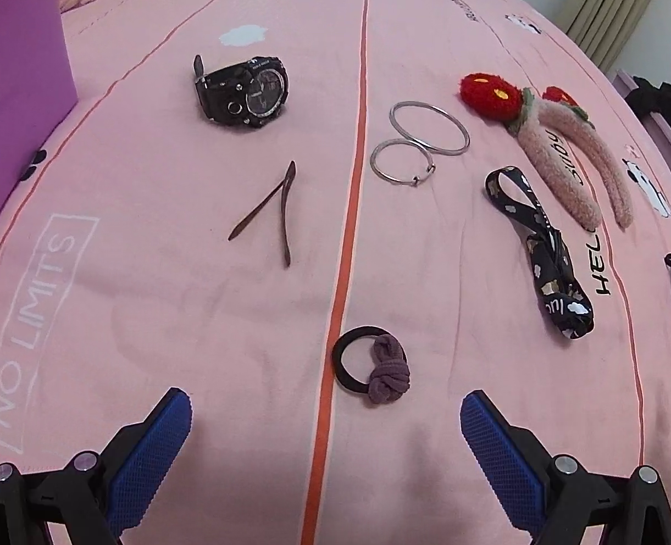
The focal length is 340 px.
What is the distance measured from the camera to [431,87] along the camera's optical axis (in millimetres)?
302

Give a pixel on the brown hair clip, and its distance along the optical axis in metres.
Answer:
(286,189), 0.205 metres

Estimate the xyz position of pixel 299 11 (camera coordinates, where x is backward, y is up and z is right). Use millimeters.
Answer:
(-382, 385, -49)

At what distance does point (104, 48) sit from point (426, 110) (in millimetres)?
436

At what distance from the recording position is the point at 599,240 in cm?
23.9

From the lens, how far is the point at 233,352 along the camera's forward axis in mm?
152

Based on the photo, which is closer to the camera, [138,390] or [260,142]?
[138,390]

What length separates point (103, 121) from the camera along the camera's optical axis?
0.224 m

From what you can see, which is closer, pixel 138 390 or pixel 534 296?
pixel 138 390

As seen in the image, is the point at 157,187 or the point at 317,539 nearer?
the point at 317,539

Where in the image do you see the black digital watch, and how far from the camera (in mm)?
(244, 90), 204 mm

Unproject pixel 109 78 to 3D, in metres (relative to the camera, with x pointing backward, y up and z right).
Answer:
(-0.263, 0.221, -0.244)

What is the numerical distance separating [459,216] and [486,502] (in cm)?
17.7

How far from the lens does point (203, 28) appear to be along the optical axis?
0.332m

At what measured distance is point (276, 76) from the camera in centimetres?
22.0

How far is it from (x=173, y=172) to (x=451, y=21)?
56.7 cm

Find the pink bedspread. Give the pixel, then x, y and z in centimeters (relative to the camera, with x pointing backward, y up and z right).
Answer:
(161, 314), at (-15.5, -2.0, -8.9)

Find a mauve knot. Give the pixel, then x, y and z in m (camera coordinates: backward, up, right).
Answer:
(371,365), at (-0.159, -0.045, 0.018)

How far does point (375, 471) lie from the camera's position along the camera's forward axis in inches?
5.29

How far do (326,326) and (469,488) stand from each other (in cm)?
11.4

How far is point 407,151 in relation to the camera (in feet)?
0.788
